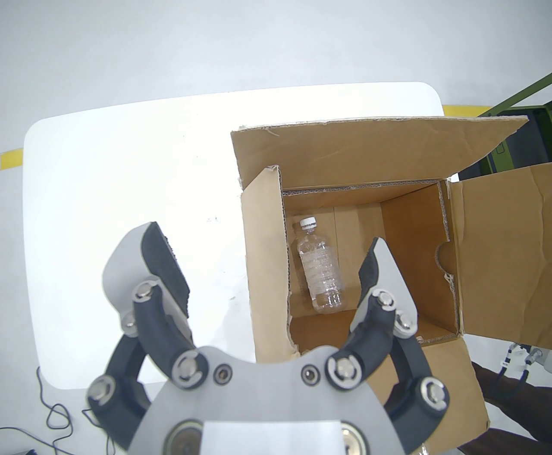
distance from camera to the box floor at (358, 241) - 44.2 centimeters
the point at (110, 232) ↔ the box floor at (358, 241) distance - 52.4 centimeters
the point at (342, 51) camera range - 115.0 centimeters
the point at (54, 306) depth - 39.7 centimeters
estimated 3D distance, the point at (342, 51) to the point at (89, 33) - 148.7 centimeters
line length the point at (156, 68) to the point at (54, 306) - 124.7 centimeters
